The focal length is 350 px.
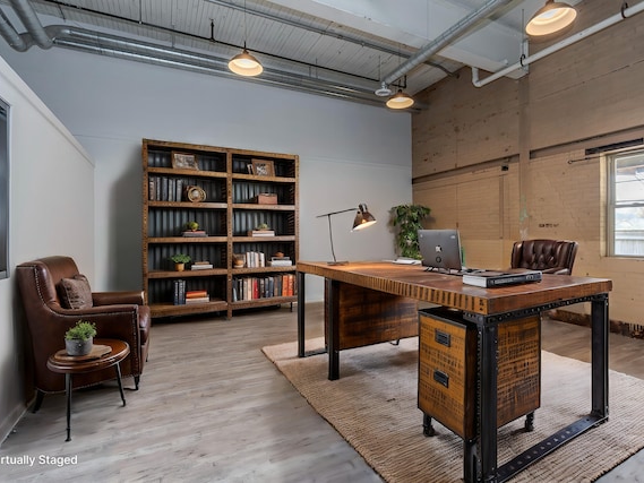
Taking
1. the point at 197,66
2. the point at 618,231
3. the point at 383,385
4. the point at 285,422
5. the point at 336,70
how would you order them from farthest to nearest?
the point at 336,70 → the point at 197,66 → the point at 618,231 → the point at 383,385 → the point at 285,422

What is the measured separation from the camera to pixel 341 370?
2826 millimetres

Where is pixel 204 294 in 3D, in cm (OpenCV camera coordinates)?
(-153, 70, 464)

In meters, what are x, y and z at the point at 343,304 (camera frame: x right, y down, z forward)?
(0.18, 0.51, 2.78)

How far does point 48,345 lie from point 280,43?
14.6 feet

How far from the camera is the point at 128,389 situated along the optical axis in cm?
256

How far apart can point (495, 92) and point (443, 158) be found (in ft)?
4.20

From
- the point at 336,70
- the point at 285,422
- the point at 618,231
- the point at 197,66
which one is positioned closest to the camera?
the point at 285,422

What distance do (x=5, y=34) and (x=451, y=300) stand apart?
4919 mm

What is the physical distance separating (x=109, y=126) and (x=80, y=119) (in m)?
0.30

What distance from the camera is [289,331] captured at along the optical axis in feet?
13.2

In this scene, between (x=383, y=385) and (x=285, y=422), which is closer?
(x=285, y=422)

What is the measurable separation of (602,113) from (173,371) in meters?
5.11

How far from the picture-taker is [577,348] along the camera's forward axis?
3262 millimetres

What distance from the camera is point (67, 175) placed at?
3.36 metres

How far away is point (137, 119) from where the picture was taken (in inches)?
188

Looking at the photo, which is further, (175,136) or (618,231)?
(175,136)

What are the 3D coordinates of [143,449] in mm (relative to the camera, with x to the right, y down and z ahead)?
(-920, 1077, 1844)

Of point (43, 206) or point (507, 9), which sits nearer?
point (43, 206)

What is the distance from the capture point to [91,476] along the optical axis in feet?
5.41

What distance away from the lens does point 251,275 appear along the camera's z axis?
515 centimetres

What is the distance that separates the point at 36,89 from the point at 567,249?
628cm

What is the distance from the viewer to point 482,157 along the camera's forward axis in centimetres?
526
